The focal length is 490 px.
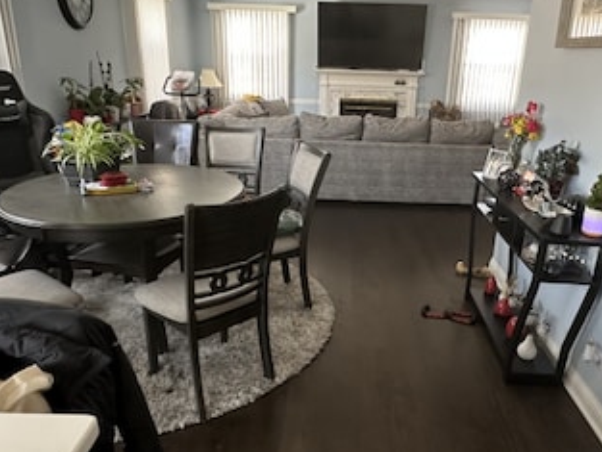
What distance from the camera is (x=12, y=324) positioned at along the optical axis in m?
0.99

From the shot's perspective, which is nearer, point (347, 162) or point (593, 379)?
point (593, 379)

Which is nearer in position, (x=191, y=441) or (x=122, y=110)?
(x=191, y=441)

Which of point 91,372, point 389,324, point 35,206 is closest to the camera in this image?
point 91,372

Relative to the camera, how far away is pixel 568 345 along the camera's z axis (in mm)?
2066

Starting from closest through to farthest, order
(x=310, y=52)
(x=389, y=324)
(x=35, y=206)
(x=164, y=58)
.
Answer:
1. (x=35, y=206)
2. (x=389, y=324)
3. (x=164, y=58)
4. (x=310, y=52)

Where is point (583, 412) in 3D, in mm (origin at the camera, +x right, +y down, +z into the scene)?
(1229, 806, 1998)

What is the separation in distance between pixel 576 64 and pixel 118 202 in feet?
7.30

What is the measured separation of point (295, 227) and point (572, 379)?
155cm

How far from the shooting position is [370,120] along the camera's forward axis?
183 inches

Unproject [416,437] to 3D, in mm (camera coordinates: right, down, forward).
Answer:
(473, 847, 1917)

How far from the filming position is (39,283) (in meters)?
2.09

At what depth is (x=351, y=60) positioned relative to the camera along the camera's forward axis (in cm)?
752

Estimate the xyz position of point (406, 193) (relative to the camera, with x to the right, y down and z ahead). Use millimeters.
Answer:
(1069, -317, 4748)

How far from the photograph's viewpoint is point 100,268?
2.59 metres

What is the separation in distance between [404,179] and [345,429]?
10.2ft

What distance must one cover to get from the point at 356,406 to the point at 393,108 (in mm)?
6422

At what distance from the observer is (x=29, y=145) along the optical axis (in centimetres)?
321

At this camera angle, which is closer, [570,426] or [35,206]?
[570,426]

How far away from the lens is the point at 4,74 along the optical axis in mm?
3050

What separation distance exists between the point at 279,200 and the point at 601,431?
1584 mm

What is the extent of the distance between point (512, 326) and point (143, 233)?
1785 millimetres

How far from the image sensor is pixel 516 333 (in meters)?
2.12
